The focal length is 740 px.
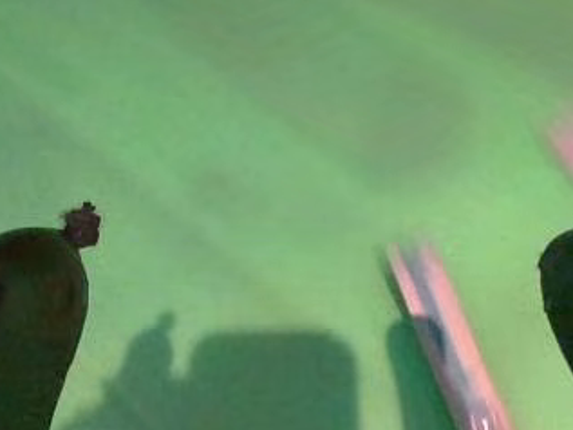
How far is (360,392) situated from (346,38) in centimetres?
15.4

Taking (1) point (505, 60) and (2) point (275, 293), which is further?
(1) point (505, 60)

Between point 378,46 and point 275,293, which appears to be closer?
point 275,293

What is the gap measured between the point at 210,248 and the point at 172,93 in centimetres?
7.8

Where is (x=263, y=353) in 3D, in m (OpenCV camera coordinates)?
(-0.008, 0.045, 0.241)

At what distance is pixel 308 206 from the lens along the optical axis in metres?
0.268

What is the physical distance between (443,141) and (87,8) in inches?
7.11

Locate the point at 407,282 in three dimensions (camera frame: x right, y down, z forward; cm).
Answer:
(4.0, 2.3, 24.6)

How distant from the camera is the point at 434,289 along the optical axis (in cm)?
24.1

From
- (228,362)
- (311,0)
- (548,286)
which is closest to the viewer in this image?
(548,286)

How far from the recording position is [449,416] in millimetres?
223

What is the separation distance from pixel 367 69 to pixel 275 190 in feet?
0.225

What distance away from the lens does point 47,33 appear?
0.334 meters

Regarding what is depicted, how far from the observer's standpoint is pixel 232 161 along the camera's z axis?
0.283 m

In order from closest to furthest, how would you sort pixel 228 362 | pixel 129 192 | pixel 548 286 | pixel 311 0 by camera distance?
pixel 548 286, pixel 228 362, pixel 129 192, pixel 311 0

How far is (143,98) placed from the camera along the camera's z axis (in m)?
0.306

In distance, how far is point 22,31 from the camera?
337 mm

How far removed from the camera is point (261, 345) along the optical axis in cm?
24.2

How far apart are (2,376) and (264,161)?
0.212 meters

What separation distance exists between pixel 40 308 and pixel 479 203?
20.2 cm

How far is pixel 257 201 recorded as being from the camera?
272mm

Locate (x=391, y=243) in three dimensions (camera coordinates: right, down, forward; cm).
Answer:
(3.6, 1.0, 25.7)

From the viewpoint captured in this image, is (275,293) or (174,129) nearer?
(275,293)
